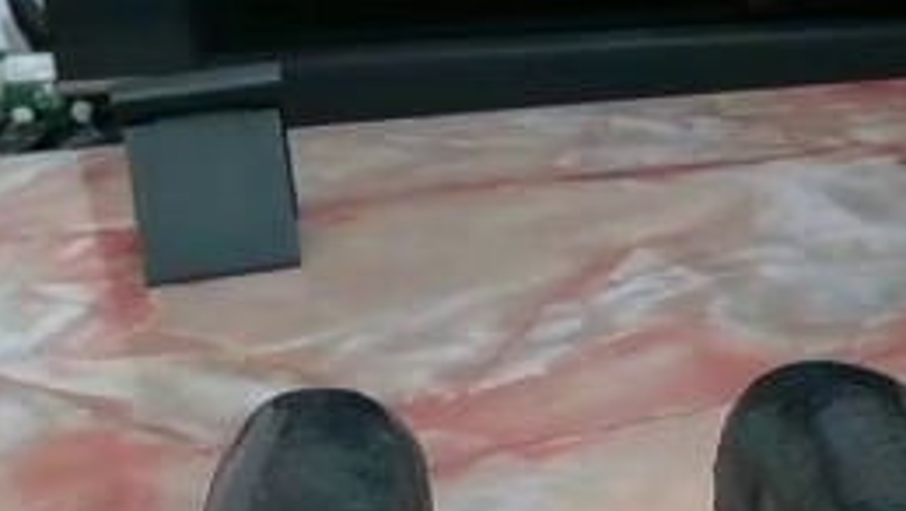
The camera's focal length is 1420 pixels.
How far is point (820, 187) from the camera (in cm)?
63.0
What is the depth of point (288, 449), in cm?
8.7
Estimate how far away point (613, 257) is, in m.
0.567
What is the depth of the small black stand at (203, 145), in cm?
58.9
